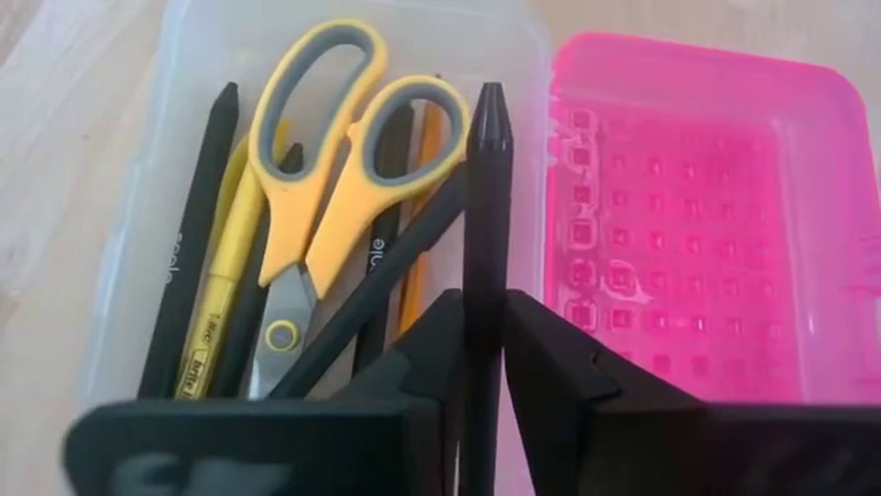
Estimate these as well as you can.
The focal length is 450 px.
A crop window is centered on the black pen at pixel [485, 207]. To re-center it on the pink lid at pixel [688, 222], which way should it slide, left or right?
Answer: right
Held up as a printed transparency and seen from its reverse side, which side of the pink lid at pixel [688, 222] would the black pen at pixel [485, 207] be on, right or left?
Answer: right
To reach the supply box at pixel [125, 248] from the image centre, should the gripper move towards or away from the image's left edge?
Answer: towards
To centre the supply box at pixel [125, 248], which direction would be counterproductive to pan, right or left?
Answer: right
